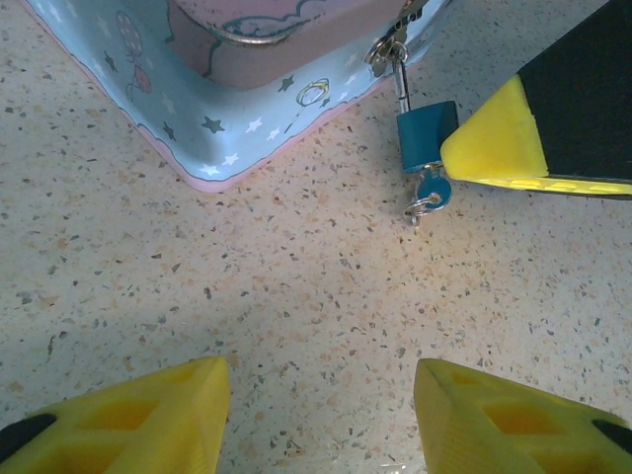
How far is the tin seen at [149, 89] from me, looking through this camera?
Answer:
I'd estimate 12 cm.
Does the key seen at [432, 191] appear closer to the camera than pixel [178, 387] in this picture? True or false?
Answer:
False
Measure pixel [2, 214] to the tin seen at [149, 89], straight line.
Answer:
They're about 6 cm apart.
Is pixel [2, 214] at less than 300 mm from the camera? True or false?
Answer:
True
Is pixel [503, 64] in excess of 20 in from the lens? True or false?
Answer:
False
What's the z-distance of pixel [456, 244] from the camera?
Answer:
18 cm, roughly.
